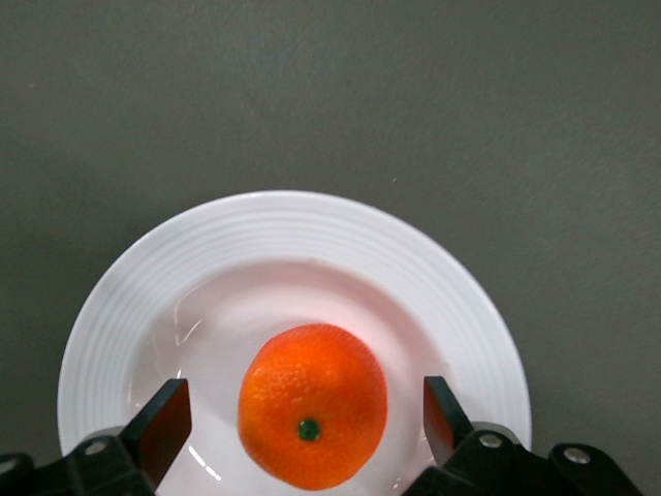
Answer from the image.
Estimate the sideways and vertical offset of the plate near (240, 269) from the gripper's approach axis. 0.03 m to the left, 0.05 m up.
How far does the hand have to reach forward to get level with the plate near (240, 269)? 0.03 m.
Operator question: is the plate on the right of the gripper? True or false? False.
